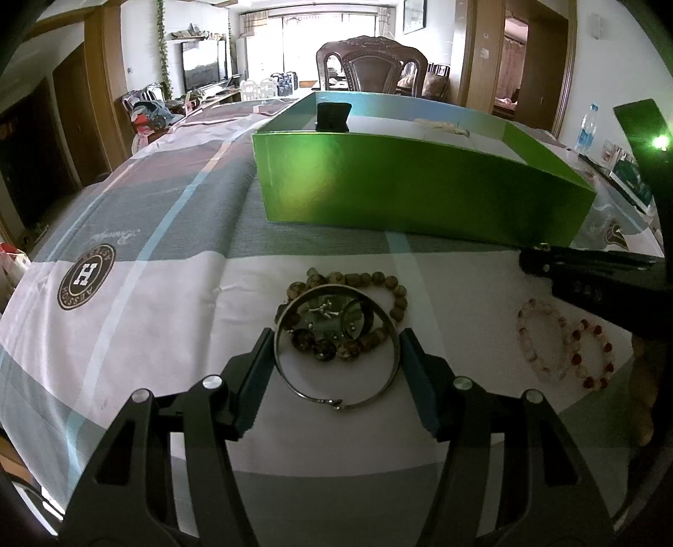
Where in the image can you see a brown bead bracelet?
[379,280]

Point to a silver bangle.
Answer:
[337,400]

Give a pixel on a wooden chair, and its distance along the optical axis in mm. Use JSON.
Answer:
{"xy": [370, 63], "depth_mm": 798}

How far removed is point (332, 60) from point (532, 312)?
3.657 feet

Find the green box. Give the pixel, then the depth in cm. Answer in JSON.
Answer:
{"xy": [421, 189], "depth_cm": 16.1}

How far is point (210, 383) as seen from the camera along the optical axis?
69 millimetres

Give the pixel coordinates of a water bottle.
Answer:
(587, 133)

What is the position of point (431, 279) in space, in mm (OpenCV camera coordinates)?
(61, 8, 160)

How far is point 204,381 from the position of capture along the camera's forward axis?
70 mm

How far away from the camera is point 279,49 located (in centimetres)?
393.2

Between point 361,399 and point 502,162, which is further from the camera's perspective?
point 502,162

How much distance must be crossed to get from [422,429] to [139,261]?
0.228 metres

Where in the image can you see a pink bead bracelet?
[541,337]

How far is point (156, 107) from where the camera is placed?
6.416 feet

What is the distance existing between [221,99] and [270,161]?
4458mm

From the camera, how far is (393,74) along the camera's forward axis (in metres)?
0.820

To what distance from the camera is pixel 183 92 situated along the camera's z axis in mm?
2790

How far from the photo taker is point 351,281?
155mm

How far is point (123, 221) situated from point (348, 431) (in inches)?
11.53

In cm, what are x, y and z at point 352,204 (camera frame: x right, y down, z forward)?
(1.0, -4.2, 17.3)

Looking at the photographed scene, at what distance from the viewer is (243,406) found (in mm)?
67

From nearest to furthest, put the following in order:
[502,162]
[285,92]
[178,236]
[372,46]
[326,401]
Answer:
[326,401], [502,162], [178,236], [372,46], [285,92]

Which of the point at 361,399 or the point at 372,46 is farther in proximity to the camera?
the point at 372,46
